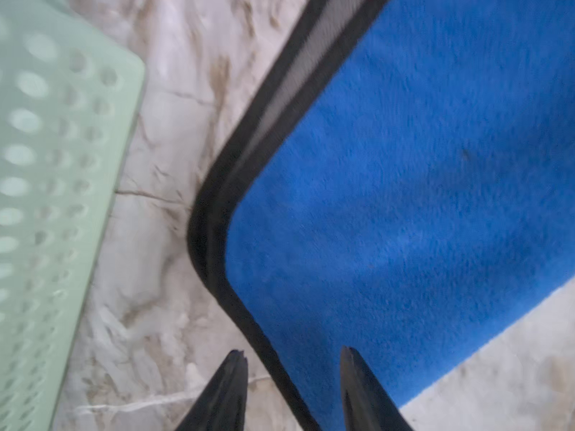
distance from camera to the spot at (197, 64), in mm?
The distance between the lens and the spot at (197, 64) is 140 millimeters.
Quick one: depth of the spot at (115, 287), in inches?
Relative to the camera, the spot at (115, 287) sits at a depth of 6.8 inches.
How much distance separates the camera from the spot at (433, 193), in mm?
The range from the camera to the spot at (433, 193) is 102 millimeters.
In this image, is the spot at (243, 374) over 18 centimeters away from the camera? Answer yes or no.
No
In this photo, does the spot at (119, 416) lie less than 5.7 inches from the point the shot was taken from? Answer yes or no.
No
